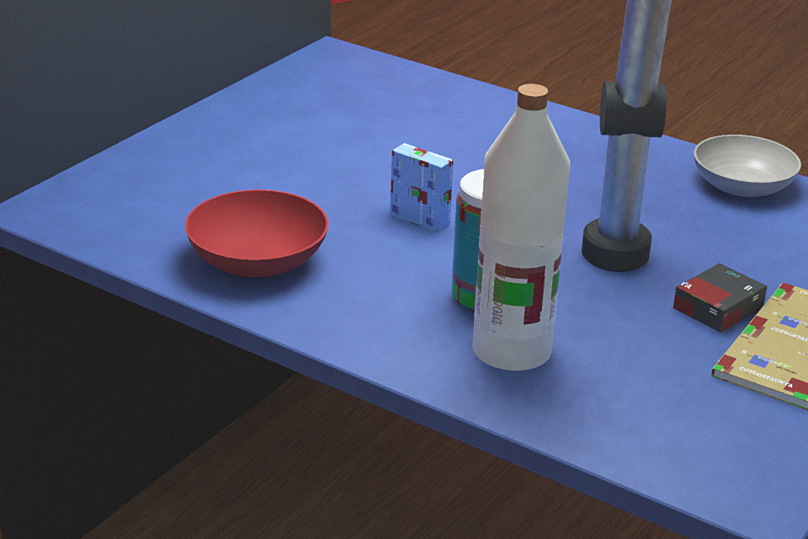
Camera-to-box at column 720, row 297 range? About 1.73 meters.
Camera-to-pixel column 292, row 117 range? About 2.17 meters.
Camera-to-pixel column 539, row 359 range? About 1.65 meters.
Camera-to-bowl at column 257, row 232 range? About 1.87 meters.
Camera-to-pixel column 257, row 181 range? About 2.00 meters.
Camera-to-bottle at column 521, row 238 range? About 1.56 meters.
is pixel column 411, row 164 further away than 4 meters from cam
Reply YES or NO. NO.
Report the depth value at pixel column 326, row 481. About 2.43 meters.
